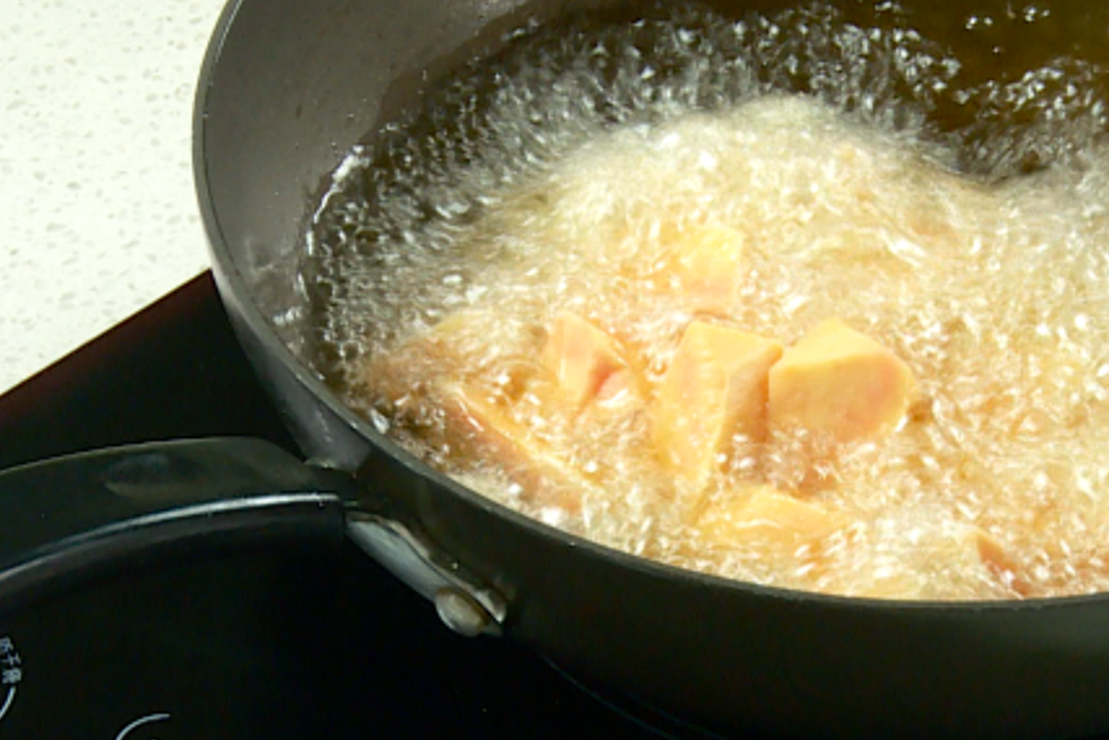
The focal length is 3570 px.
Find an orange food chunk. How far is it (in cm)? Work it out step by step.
Position in the image: (710, 398)
Edges: (676, 473), (741, 331)
Size in the image = √((741 - 676)² + (473 - 331)²) = 156 px
Real size ≈ 2.9 cm
Depth = focal length × real size / size in the image = 3570 × 2.9 / 156 = 66.4 cm
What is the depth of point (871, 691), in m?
0.57
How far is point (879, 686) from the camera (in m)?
0.57
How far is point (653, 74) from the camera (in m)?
0.76
